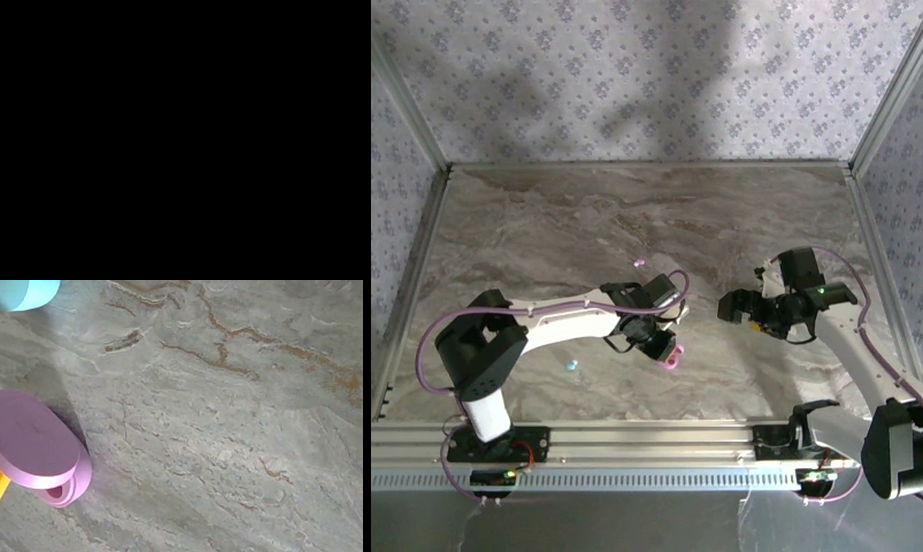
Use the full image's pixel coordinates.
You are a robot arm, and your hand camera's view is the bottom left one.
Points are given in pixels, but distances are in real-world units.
Going straight from the spot at pixel (147, 539) to the spot at pixel (301, 466) covers 4 inches.
A string stretched from the spot at pixel (242, 368) to the spot at pixel (159, 411) would measure 2 inches.
The spot at pixel (91, 492) sits 10 inches from the camera.
The depth of the spot at pixel (147, 539) is 10 inches.
The estimated depth of the spot at pixel (301, 466) from the camera is 7 inches.
The photo places the spot at pixel (73, 280) at a depth of 9 inches.
